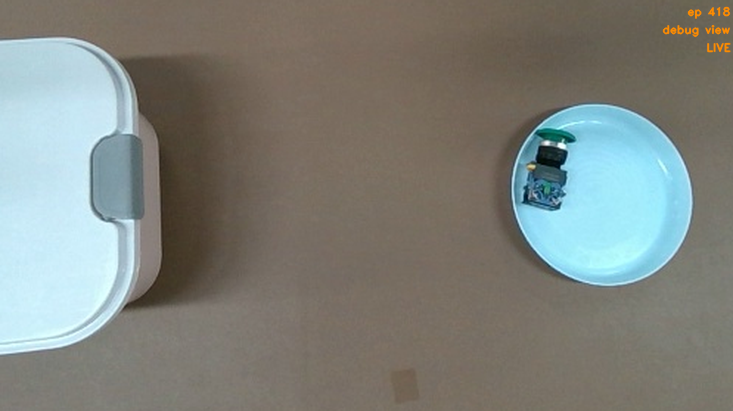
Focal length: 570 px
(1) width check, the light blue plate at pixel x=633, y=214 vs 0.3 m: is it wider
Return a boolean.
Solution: false
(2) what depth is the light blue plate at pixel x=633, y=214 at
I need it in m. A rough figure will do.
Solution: Close to 0.59 m.
